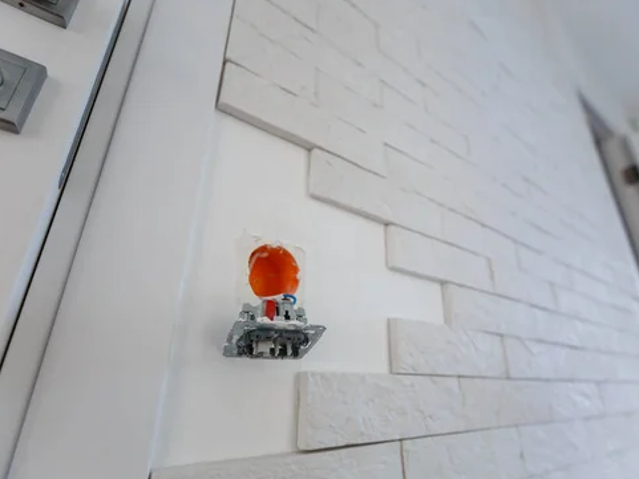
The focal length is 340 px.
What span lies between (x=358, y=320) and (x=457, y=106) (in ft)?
2.04

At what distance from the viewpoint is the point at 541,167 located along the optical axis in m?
1.06

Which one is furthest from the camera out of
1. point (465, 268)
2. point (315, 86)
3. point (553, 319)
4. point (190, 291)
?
point (553, 319)

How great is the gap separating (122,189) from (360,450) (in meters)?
0.36

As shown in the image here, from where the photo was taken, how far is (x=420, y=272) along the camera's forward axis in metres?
0.53

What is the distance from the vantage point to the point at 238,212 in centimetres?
39

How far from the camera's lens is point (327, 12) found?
60 cm

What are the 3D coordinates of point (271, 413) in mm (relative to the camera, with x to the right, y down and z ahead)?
(-48, 174, 342)

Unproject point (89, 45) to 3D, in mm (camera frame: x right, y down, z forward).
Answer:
(-213, -180, 316)

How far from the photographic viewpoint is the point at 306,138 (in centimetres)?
47

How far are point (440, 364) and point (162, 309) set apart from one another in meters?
0.39

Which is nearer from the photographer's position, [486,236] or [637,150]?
[486,236]

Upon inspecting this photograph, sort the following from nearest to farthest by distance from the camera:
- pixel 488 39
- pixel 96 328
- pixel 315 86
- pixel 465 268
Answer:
pixel 96 328 < pixel 315 86 < pixel 465 268 < pixel 488 39

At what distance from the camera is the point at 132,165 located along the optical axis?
329 mm

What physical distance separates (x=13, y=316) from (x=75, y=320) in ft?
0.12

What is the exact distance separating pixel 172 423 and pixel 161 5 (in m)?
0.46

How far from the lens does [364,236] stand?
0.49m

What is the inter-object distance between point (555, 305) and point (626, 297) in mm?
637

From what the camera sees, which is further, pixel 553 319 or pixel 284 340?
pixel 553 319

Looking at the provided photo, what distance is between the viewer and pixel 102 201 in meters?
0.31

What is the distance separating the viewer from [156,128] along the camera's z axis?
354 millimetres

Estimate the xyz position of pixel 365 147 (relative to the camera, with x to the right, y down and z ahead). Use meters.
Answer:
(0.07, -0.15, 0.54)
